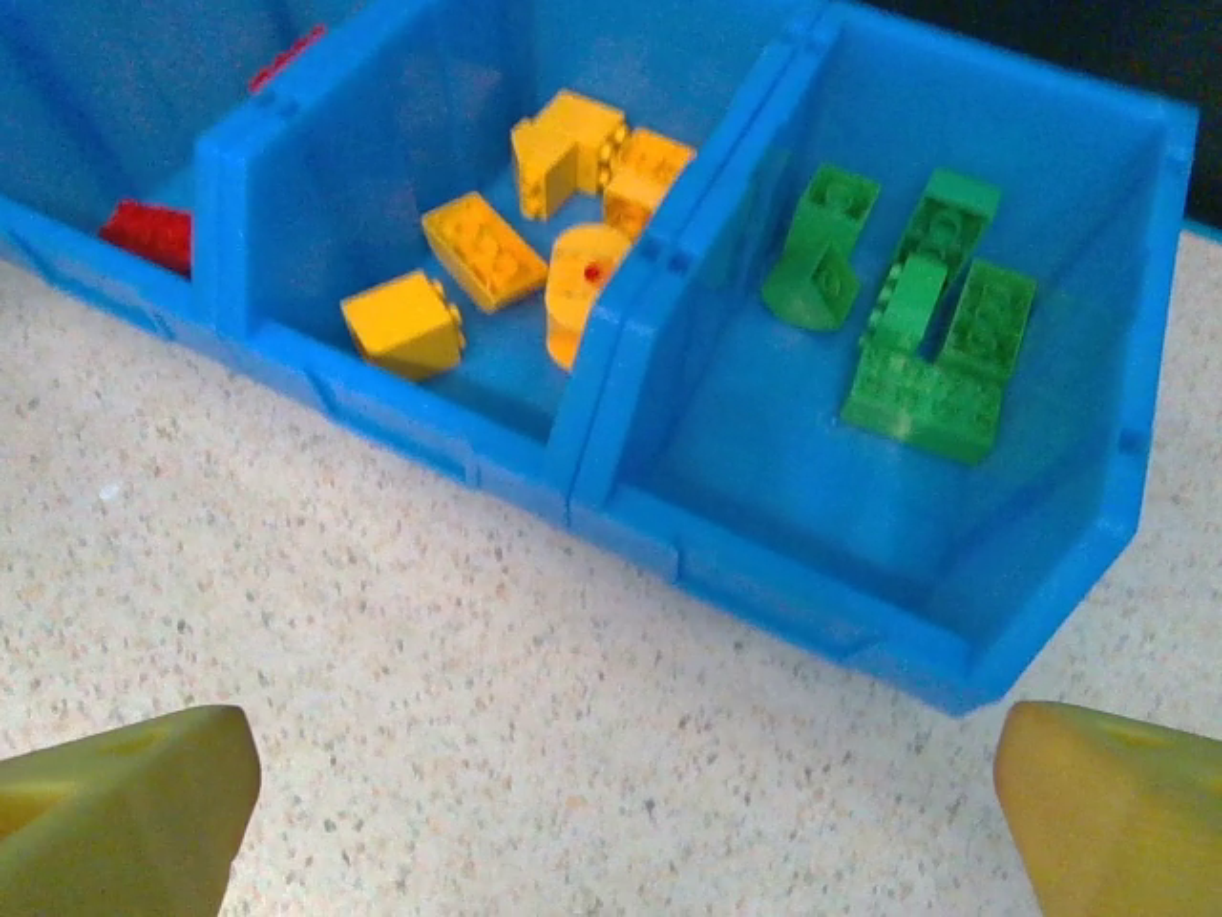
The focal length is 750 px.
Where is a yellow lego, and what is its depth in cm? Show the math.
Location: (485, 256)
Opposite edges: (454, 276), (511, 227)
Span in the image = √((511 − 454)² + (276 − 227)²) = 75 px
Actual span ≈ 3.6 cm
Depth = focal length × actual span / span in the image = 750 × 3.6 / 75 = 36.0 cm
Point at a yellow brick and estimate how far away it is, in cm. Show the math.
Location: (405, 325)
Opposite edges: (359, 349), (457, 309)
Span in the image = √((457 − 359)² + (349 − 309)²) = 106 px
Actual span ≈ 4.4 cm
Depth = focal length × actual span / span in the image = 750 × 4.4 / 106 = 31.1 cm
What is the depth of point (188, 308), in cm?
29.0
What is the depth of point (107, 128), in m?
0.356
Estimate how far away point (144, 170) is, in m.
0.382
